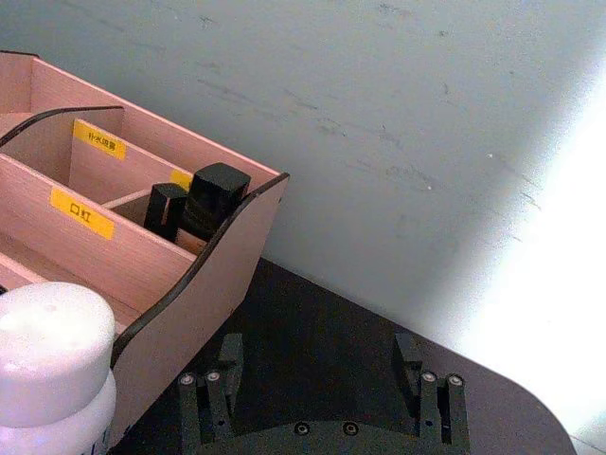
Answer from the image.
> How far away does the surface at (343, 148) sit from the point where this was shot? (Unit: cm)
39.1 cm.
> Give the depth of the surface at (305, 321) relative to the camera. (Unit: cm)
37.5 cm.
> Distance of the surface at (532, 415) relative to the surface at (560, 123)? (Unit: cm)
28.7 cm.
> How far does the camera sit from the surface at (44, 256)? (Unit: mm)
261 mm.
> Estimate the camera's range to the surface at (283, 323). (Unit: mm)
361 mm.
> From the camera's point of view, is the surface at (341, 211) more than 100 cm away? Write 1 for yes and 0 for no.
0
